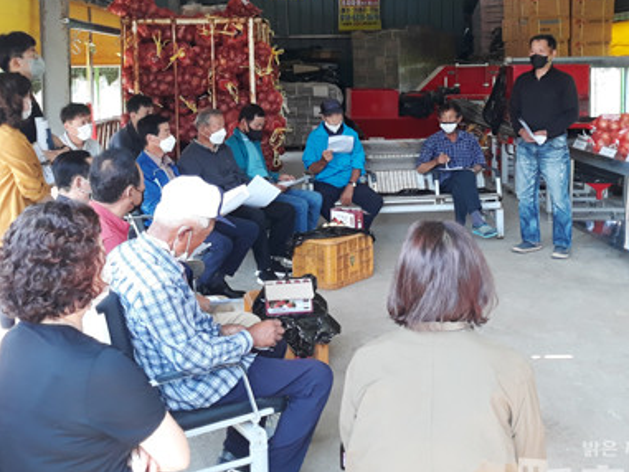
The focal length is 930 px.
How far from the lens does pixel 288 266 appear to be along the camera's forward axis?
6.88 meters

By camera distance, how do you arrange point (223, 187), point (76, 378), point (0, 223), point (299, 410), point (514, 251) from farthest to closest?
point (514, 251), point (223, 187), point (0, 223), point (299, 410), point (76, 378)

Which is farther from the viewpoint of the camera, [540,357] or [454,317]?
[540,357]

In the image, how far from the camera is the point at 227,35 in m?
8.97

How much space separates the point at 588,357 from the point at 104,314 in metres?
2.92

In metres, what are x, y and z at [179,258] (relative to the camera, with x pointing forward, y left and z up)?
(3.19, 0.46, -0.08)

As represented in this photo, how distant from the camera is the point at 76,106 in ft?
18.9

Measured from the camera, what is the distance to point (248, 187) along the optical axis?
19.7 feet

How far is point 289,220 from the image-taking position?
22.9ft

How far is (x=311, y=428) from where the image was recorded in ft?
10.7

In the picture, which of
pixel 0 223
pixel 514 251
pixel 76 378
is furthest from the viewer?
pixel 514 251

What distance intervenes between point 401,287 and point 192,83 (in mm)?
7149

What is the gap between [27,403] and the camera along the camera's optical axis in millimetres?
1907

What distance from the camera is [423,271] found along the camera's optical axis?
2.07m

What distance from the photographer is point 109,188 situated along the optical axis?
3.73 metres

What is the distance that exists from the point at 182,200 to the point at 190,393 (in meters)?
0.63

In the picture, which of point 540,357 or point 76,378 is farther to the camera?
point 540,357

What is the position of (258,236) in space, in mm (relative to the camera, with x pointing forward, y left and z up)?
(6559, 395, -6)

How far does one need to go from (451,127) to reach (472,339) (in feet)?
19.8

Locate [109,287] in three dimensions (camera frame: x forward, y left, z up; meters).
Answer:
(2.94, 0.64, -0.16)

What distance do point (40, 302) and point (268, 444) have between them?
147cm

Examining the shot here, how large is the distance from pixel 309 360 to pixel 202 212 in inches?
26.8
